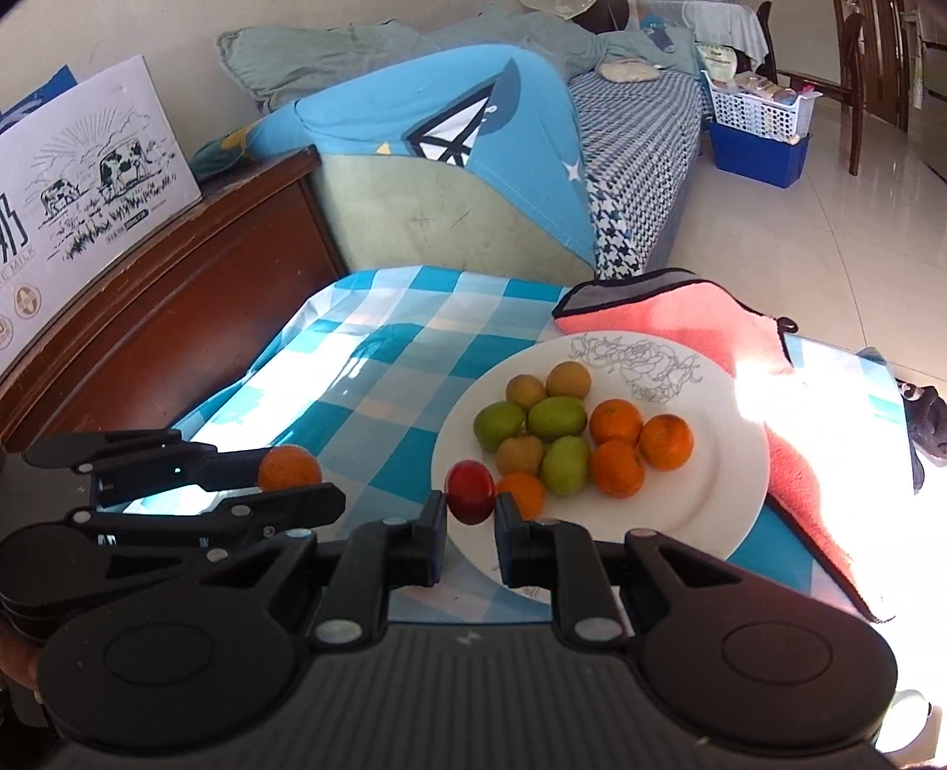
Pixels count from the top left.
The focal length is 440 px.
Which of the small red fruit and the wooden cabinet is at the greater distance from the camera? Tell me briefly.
Looks like the wooden cabinet.
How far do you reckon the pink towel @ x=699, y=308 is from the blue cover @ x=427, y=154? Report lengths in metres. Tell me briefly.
Around 0.282 m.
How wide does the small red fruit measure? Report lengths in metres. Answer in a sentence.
That'd be about 0.017 m.
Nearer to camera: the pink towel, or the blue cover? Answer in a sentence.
The pink towel is closest.
